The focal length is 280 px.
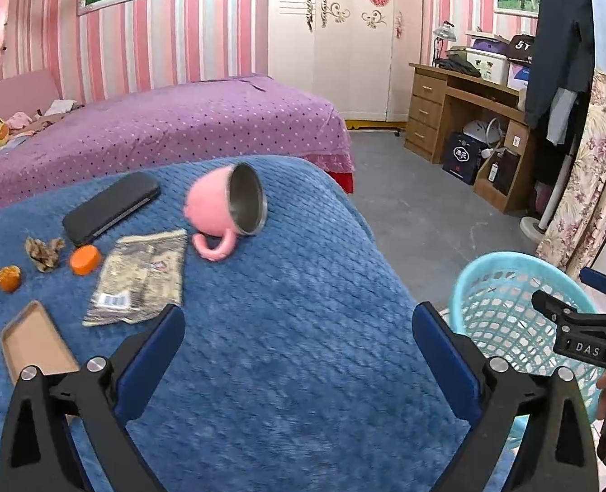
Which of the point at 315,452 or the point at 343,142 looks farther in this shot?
the point at 343,142

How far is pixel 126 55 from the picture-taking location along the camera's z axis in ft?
6.038

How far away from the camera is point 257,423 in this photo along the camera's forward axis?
0.153 meters

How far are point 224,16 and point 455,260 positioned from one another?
281.3 centimetres

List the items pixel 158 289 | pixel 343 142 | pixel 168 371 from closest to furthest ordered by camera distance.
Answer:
pixel 168 371, pixel 158 289, pixel 343 142

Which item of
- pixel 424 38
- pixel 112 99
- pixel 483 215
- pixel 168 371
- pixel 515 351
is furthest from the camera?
pixel 424 38

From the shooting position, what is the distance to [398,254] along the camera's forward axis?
1.074 meters

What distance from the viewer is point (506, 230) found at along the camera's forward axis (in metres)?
1.233

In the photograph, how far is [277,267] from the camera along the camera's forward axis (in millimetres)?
263

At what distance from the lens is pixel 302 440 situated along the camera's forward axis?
0.145 meters

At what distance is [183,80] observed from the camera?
2232mm

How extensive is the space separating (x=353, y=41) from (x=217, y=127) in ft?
6.306

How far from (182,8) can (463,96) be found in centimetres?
258.0

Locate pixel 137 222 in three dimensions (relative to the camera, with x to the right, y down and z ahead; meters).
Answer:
(-0.214, -0.028, 0.317)

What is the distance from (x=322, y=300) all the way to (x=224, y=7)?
2.951 meters

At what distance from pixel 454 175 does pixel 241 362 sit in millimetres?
2008

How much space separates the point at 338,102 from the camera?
230.6 cm

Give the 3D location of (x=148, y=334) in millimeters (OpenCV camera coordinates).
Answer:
(-52, 31, 82)

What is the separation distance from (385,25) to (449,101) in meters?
1.096

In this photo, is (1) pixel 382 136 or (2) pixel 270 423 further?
(1) pixel 382 136

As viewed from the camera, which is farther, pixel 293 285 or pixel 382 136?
pixel 382 136

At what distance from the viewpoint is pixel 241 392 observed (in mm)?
169

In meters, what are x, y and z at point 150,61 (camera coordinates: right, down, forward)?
(-1.488, -1.773, 1.980)
